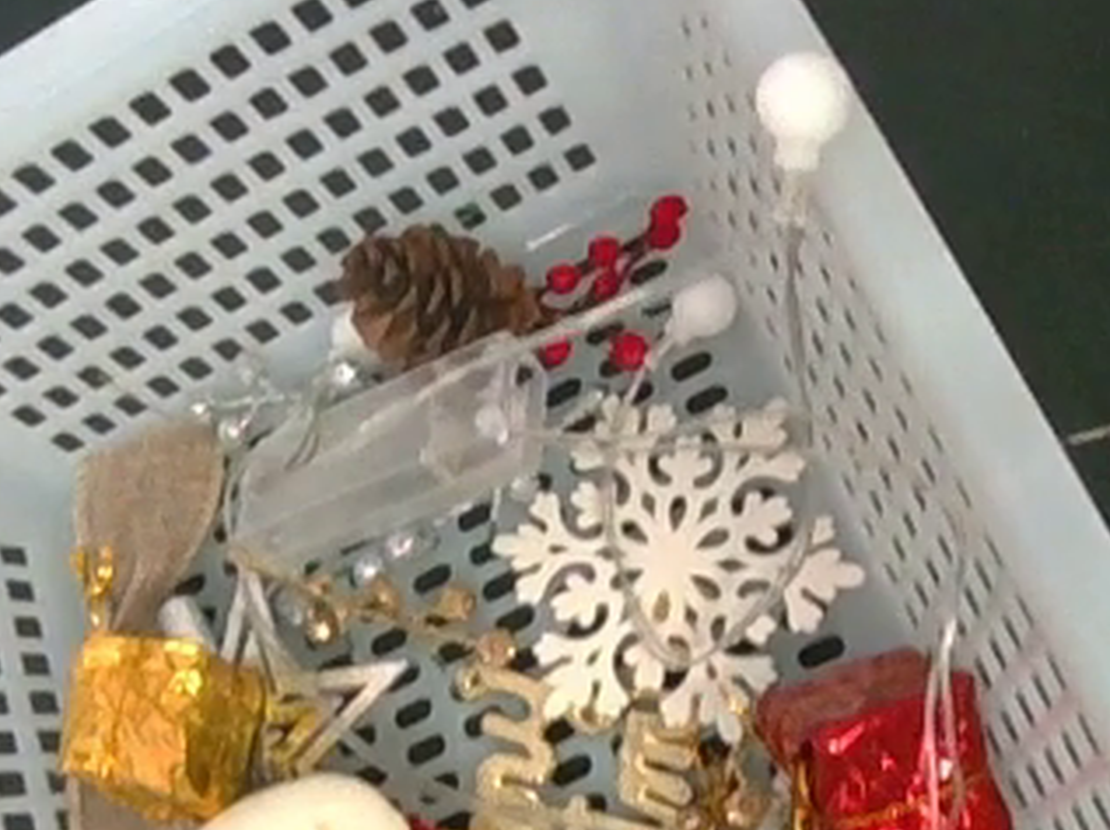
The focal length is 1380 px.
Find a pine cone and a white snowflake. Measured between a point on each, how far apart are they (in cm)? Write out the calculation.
Pine cone: pixel (428, 288), depth: about 31.8 cm
White snowflake: pixel (702, 516), depth: about 31.9 cm
Offset in the image plane: about 8.2 cm
Depth offset = 31.9 - 31.8 = 0.1 cm
Straight-line distance = sqrt(offset in the image plane^2 + depth offset^2) = sqrt(8.2^2 + 0.1^2) = 8.2 cm
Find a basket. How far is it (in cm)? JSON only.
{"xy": [509, 19], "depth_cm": 30.2}
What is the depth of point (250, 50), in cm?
29.2
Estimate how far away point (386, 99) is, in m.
0.314
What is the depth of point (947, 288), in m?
0.215
